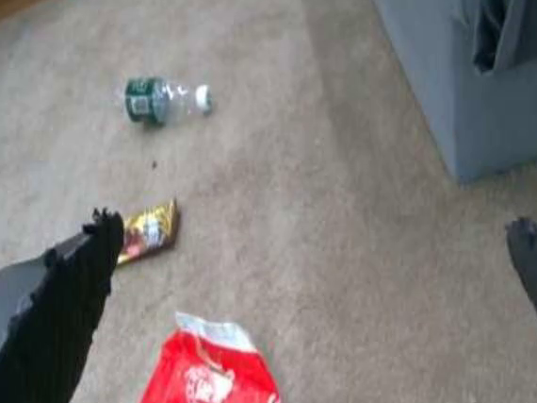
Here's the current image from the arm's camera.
How long is the bottle at <154, 99>, as best you can tell?
[A] 15.5 centimetres [B] 25.7 centimetres
A
What's the distance from my viewpoint to the bottle at <154, 99>?
[A] 124.2 centimetres [B] 50.5 centimetres [C] 32.2 centimetres [D] 79.2 centimetres
D
I'd like the distance from the camera to the gold wrapper at <152, 229>.
[A] 128.9 centimetres [B] 66.1 centimetres
B
